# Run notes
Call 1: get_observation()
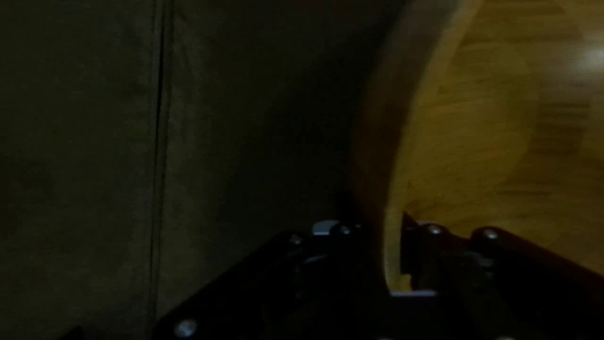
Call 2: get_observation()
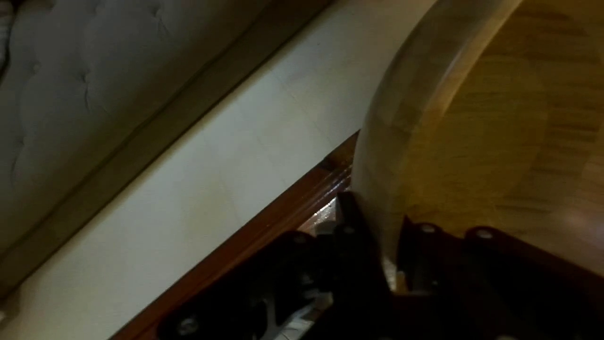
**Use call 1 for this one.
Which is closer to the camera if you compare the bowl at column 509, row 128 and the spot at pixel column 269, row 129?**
the spot at pixel column 269, row 129

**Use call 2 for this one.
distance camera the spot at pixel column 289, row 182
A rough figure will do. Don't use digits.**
four hundred eighty-four millimetres

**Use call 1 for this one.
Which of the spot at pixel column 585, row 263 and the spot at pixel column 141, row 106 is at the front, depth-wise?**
the spot at pixel column 141, row 106

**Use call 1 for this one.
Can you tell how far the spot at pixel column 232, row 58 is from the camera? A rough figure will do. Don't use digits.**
two hundred five millimetres

